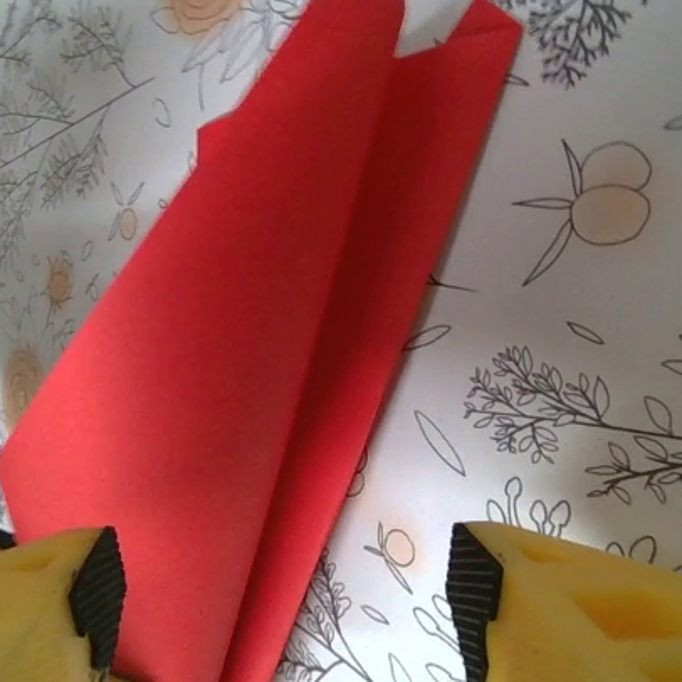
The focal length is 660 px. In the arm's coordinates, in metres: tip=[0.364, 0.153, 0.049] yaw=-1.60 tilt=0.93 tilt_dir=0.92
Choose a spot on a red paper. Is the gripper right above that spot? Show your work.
Red paper: at (200, 422)
Going straight down, the gripper lands at: (433, 507)
Gap right in the image ≈ -0.024 m
Gap up in the image ≈ 0.016 m
Image right, in the arm's axes = (cos(yaw), sin(yaw)) = (cos(-1.60), sin(-1.60)) = (-0.029, -1.000)
Image up, in the arm's axes = (-sin(yaw), cos(yaw)) = (1.000, -0.029)
Move = gap right × image right + gap up × image up = -0.024 × (-0.029, -1.000) + 0.016 × (1.000, -0.029) = (0.017, 0.024) m
Goal = tip + move = (0.364, 0.153) + (0.017, 0.024) = (0.381, 0.177) m
Distance to move = √(0.017² + 0.024²) = 0.029 m
Lined up (within 0.02 m)? 0.029 ≥ 0.02, so no
